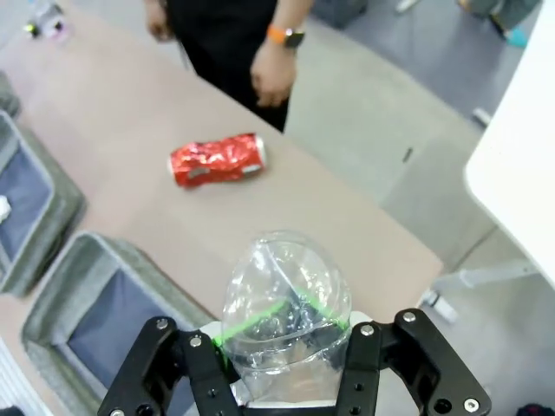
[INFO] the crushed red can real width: 5.5 centimeters
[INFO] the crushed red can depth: 40.5 centimeters
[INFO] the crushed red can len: 12.5 centimeters
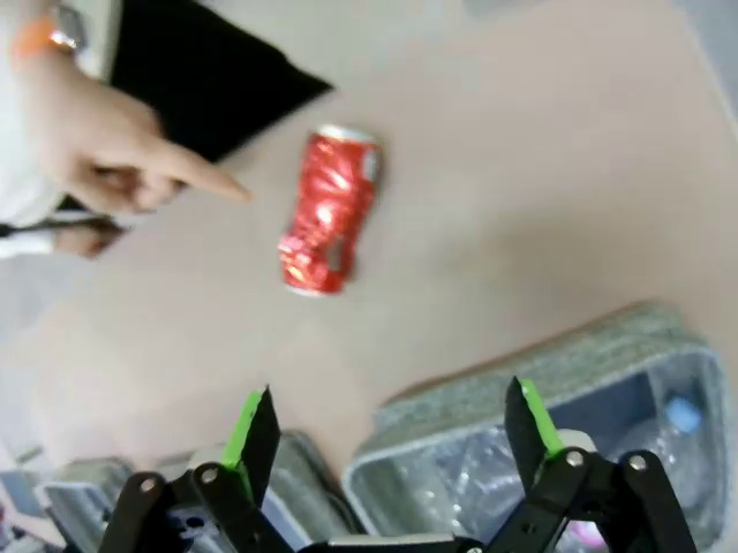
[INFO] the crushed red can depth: 29.4 centimeters
